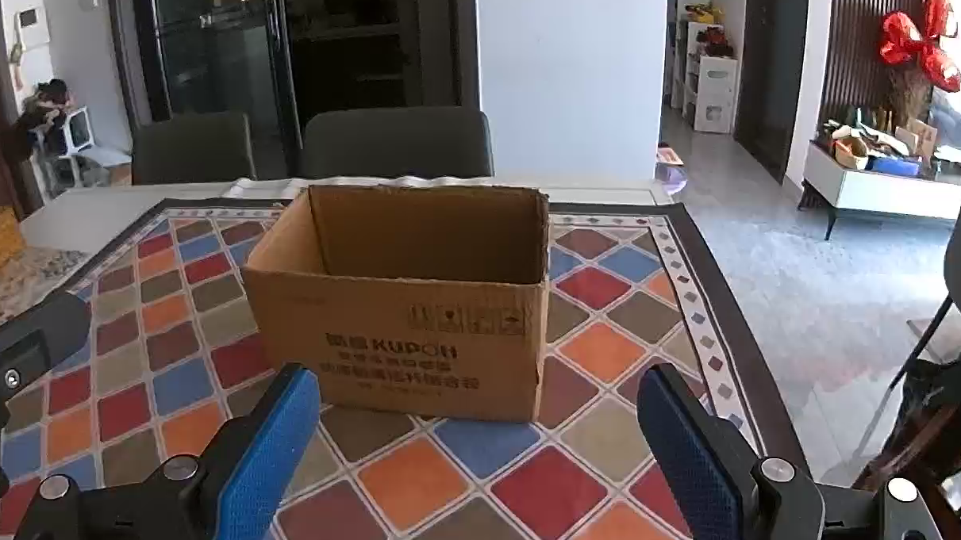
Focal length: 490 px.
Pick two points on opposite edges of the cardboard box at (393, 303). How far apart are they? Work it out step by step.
Physical size ≈ 20.1 cm
Edge pixels: (390, 409), (398, 188)
Size in the image = √((398 - 390)² + (409 - 188)²) = 221 px
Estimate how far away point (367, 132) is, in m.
0.897
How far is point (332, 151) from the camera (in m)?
0.903
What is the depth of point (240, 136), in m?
1.002
